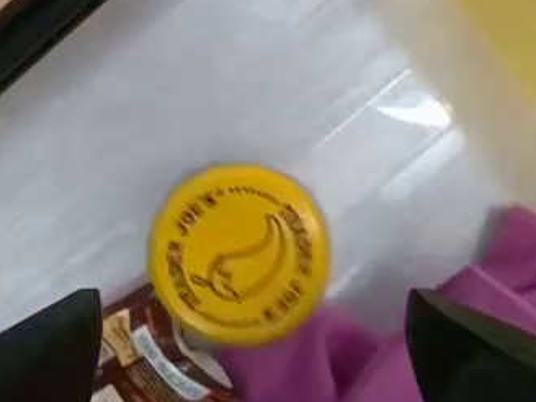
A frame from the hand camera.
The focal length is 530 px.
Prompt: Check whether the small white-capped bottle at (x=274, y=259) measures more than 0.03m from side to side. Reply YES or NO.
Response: not visible

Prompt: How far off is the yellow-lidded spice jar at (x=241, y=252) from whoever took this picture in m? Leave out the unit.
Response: 0.231

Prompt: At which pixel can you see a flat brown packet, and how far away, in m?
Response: (x=151, y=399), 0.237m

